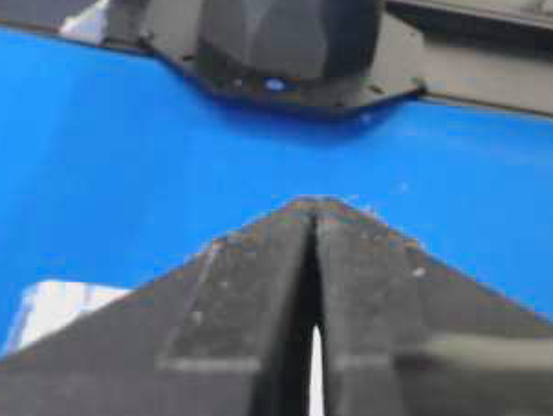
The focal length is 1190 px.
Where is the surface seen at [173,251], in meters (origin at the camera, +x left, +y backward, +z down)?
(0.056, -0.653, 0.024)

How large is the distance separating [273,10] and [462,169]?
0.533 ft

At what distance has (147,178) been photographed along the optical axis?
71.2 cm

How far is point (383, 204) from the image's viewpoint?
28.74 inches

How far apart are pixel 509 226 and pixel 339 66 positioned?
16.7 centimetres

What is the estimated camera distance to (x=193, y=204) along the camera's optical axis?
69.7cm

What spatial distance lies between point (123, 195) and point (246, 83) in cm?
14.1

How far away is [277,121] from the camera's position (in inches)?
31.44

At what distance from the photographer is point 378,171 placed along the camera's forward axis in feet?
2.508

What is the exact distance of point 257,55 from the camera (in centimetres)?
79.6

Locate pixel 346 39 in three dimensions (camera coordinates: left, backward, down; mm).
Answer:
(-47, -797, -113)

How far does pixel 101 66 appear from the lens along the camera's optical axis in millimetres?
826

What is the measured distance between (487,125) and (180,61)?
222 mm

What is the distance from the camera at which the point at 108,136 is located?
0.747 metres

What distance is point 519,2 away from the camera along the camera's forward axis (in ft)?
3.731

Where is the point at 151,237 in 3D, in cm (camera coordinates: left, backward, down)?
(6.9, -66.2, 1.6)
